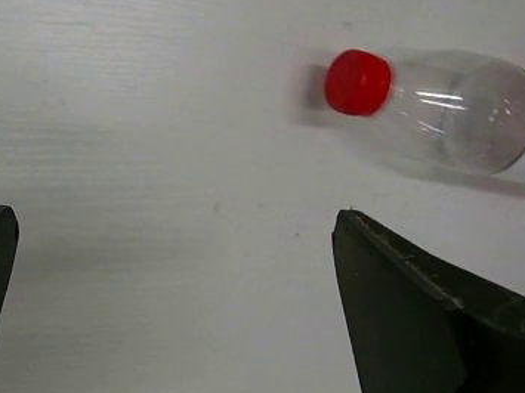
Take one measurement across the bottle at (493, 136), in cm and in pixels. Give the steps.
Real span ~ 6.2 cm
Endpoints: (484, 175), (512, 65)
Apparent span = sqrt((512 - 484)**2 + (175 - 65)**2) = 114 px
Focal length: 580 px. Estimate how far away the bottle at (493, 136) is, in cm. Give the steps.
Depth = focal length * real span / apparent span = 580 * 6.2 / 114 = 31.5 cm
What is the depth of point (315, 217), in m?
0.324
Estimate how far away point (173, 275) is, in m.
0.299
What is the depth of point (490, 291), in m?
0.090
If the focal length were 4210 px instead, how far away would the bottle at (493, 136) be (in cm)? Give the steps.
Depth = focal length * real span / apparent span = 4210 * 6.2 / 114 = 229.0 cm
